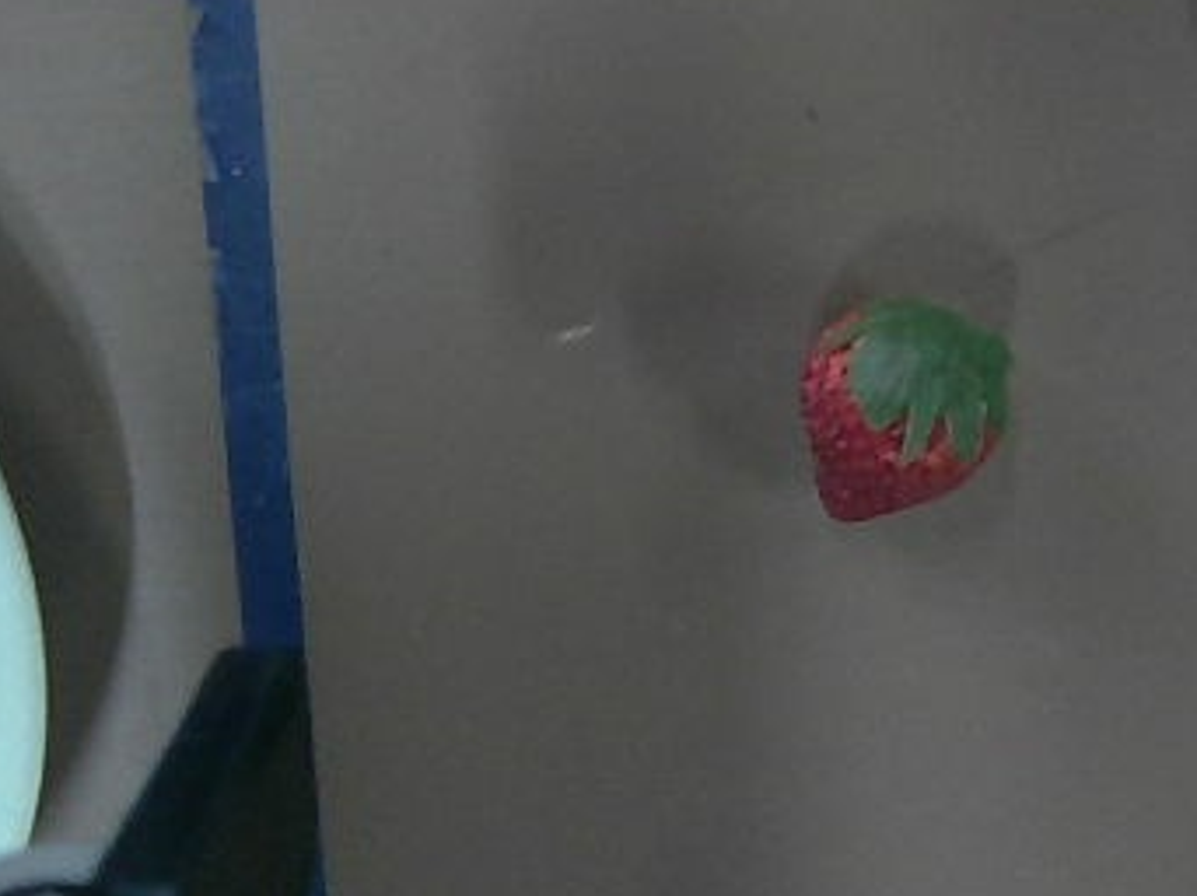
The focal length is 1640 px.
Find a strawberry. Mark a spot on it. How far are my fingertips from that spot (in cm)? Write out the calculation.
Where the fingertips would meet: pixel (796, 687), depth ≈ 15.9 cm
Strawberry: pixel (904, 390), depth ≈ 23.6 cm
Forward = object depth - fingertip depth = 23.6 - 15.9 = 7.7 cm
Right of the fingertips ≈ 2.1 cm
Down from the fingertips ≈ -2.4 cm
Straight-line distance = √(forward² + right² + down²) = √(7.7² + 2.1² + (-2.4)²) = 8.3 cm
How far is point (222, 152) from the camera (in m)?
0.246
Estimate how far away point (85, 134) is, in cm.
24.4
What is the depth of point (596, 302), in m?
0.257
